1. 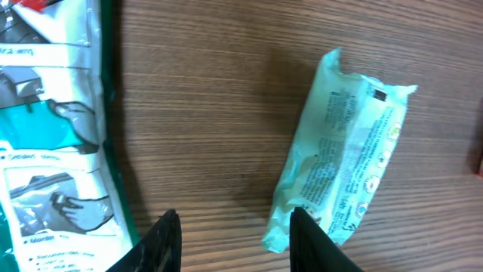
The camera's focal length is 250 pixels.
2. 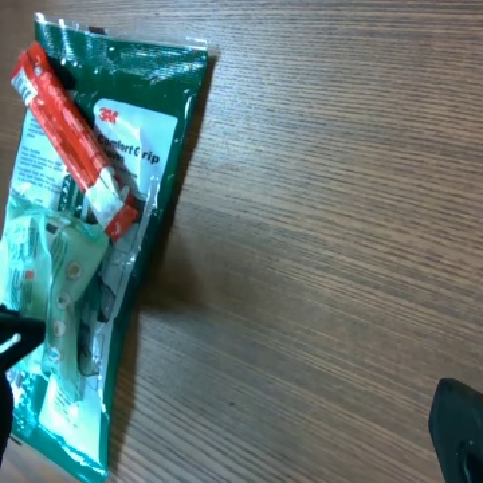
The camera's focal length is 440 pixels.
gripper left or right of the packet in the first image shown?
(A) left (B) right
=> (A) left
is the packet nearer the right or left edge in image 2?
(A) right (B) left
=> (B) left
